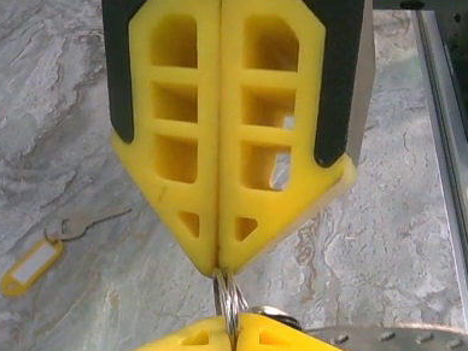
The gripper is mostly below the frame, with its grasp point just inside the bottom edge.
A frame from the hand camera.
**Along the approach axis only, how far from the fingertips to the yellow tag at x=40, y=258 (meters)?**
0.191

**Compute the lateral displacement of the yellow tag at x=40, y=258 from the center of the fingertips. (Unit: meters)**
left: 0.128

